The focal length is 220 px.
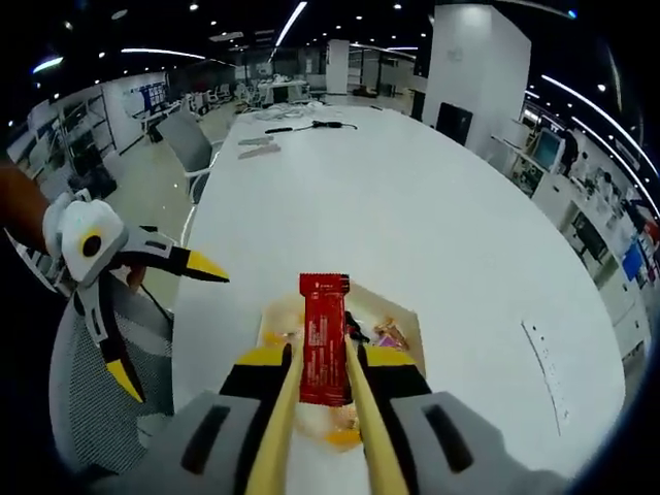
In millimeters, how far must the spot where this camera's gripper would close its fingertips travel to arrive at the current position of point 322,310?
26

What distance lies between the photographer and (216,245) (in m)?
0.371

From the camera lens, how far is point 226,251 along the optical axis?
0.363 meters

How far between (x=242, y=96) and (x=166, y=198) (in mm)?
4715

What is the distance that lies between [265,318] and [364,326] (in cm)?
12.9

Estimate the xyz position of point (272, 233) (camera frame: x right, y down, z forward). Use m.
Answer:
(-0.101, -0.030, 0.396)

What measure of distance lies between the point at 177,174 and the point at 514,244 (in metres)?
3.291

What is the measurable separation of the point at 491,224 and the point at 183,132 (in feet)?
5.122

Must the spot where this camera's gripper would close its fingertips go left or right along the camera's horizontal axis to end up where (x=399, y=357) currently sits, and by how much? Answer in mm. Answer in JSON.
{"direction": "right", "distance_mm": 22}

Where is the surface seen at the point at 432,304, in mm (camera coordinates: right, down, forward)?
(164, 86, 302)

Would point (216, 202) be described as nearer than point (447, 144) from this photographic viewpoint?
Yes

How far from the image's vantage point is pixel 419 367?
0.702 feet

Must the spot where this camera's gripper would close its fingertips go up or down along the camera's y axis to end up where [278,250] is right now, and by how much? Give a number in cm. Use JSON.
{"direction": "up", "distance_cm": 5.5}

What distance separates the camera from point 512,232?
1.435 ft

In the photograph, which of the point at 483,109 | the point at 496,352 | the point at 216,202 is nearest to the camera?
the point at 496,352

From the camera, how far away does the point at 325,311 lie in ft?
0.475

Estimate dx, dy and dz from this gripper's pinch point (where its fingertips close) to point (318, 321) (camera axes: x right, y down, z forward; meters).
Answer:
(-0.017, -0.007, 0.013)

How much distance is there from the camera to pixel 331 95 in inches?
199.29

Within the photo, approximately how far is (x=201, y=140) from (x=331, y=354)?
156.2 centimetres

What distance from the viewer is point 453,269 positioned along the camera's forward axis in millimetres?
350

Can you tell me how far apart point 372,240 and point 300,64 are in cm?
641.0

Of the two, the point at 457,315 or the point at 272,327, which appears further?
the point at 457,315

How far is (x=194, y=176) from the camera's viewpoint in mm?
981

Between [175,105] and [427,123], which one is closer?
[427,123]

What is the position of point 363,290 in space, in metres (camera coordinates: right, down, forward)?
(0.048, 0.054, 0.282)

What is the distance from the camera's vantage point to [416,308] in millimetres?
297

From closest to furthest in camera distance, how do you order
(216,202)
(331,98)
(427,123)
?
(216,202) < (427,123) < (331,98)
